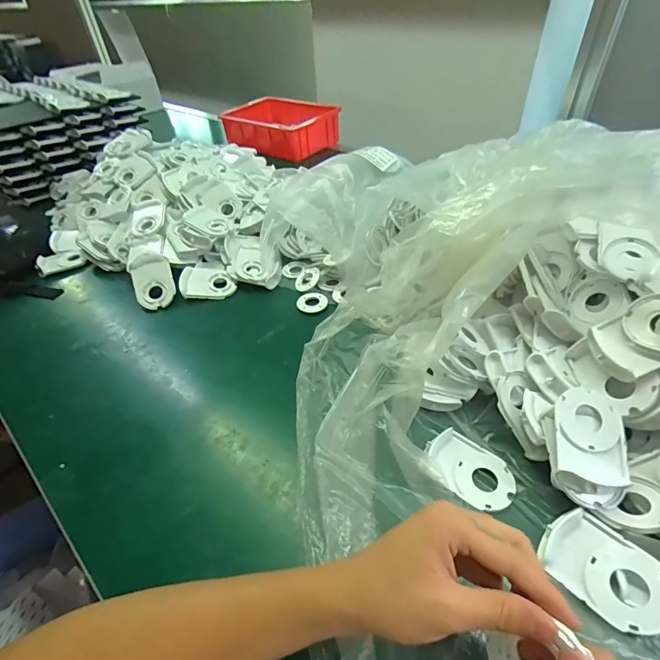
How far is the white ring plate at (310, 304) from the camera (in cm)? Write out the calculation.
Edges: (296, 303), (328, 303)
Real size ≈ 4.7 cm
Size in pixels = 328 - 296 = 32 px
Focal length ≈ 400 px
Distance from the camera = focal length × real size / size in pixels = 400 × 4.7 / 32 = 58.8 cm
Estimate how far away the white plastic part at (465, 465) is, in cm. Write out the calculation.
Edges: (426, 444), (511, 501)
Real size ≈ 9.6 cm
Size in pixels = √((511 - 426)² + (501 - 444)²) = 102 px
Distance from the camera = focal length × real size / size in pixels = 400 × 9.6 / 102 = 37.6 cm
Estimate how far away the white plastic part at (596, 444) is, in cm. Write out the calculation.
Edges: (592, 391), (592, 483)
Real size ≈ 7.8 cm
Size in pixels = 483 - 391 = 92 px
Distance from the camera = focal length × real size / size in pixels = 400 × 7.8 / 92 = 33.9 cm
